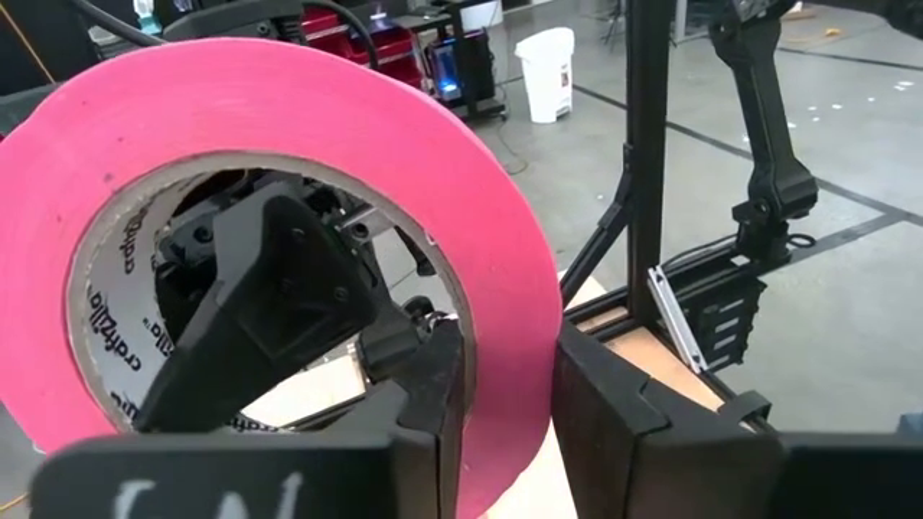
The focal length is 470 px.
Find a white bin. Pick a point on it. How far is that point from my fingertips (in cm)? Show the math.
Where the fingertips would meet: pixel (508, 345), depth ~ 11.0 cm
White bin: pixel (545, 49), depth ~ 354.9 cm
Forward = object depth - fingertip depth = 354.9 - 11.0 = 343.9 cm
Right of the fingertips ~ 60.4 cm
Down from the fingertips ~ -165.6 cm
Straight-line distance = sqrt(forward**2 + right**2 + down**2) = sqrt(343.9**2 + 60.4**2 + (-165.6)**2) = 386.4 cm
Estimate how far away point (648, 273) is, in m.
0.658
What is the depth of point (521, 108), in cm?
424.4
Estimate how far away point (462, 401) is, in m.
0.091
